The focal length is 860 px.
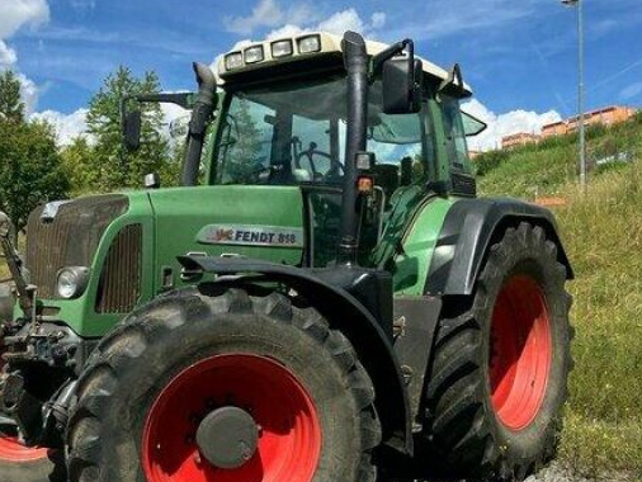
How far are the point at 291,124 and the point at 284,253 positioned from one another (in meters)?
0.88

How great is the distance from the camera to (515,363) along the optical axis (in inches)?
225

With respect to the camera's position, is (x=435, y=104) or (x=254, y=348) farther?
(x=435, y=104)

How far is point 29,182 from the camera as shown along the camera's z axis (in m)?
43.0

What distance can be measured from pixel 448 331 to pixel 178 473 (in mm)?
1803

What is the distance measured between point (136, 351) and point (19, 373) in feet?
2.82

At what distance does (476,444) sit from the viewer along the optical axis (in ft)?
15.2

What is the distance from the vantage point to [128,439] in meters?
3.21

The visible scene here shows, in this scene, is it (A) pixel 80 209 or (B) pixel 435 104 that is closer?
(A) pixel 80 209

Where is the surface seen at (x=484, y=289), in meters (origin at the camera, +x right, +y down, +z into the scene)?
(0.91, 0.28, 4.84)

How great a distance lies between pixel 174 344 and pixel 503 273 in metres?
2.40

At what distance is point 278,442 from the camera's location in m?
3.66

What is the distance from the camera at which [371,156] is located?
4.47 meters

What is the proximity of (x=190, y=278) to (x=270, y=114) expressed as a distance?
1.41m

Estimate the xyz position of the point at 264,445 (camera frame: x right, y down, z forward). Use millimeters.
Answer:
(-244, 887, 3668)

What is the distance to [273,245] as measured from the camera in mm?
4434

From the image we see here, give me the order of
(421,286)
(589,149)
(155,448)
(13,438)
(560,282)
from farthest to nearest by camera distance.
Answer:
1. (589,149)
2. (560,282)
3. (421,286)
4. (13,438)
5. (155,448)

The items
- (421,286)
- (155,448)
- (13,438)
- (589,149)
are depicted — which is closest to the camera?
(155,448)

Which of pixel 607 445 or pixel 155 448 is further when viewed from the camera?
pixel 607 445

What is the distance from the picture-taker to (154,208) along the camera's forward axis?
4128 mm

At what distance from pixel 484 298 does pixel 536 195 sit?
43.1 feet

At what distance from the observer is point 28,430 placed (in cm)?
374

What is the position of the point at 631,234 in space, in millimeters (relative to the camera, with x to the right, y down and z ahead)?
(4268, -89, 12006)
